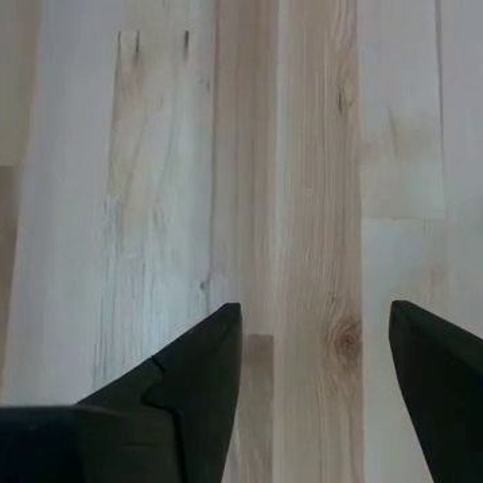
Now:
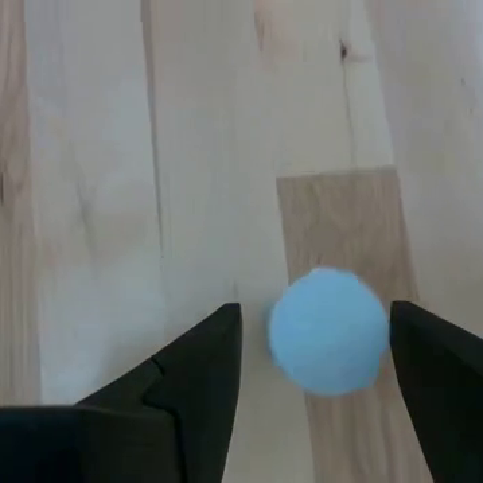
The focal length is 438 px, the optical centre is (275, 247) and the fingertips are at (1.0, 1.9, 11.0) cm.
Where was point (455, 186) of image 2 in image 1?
out of view
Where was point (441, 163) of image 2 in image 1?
out of view
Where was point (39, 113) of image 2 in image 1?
[364, 56]
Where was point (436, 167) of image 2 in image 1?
out of view
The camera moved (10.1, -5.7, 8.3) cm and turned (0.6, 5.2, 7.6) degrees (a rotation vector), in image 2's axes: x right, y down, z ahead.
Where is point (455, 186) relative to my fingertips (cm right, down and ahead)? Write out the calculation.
Same point in image 1: out of view, so can't triangulate
Depth by eye ≈ 16.7 cm
Right of the camera = (x - centre x) · depth / focal length = (455 - 275) · 16.7 / 438 = 6.9 cm
Down from the camera = (y - centre y) · depth / focal length = (186 - 247) · 16.7 / 438 = -2.3 cm
From the fingertips = (right, down, depth) - fingertips = (6.9, -2.3, 16.7) - (1.0, 1.9, 11.0) = (5.9, -4.2, 5.7) cm
Would the fingertips close on that exact spot? no
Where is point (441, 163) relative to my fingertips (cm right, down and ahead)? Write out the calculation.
Same point in image 1: out of view, so can't triangulate
Depth by eye ≈ 16.8 cm
Right of the camera = (x - centre x) · depth / focal length = (441 - 275) · 16.8 / 438 = 6.4 cm
Down from the camera = (y - centre y) · depth / focal length = (163 - 247) · 16.8 / 438 = -3.2 cm
From the fingertips = (right, down, depth) - fingertips = (6.4, -3.2, 16.8) - (1.0, 1.9, 11.0) = (5.4, -5.1, 5.8) cm
Would the fingertips close on that exact spot? no
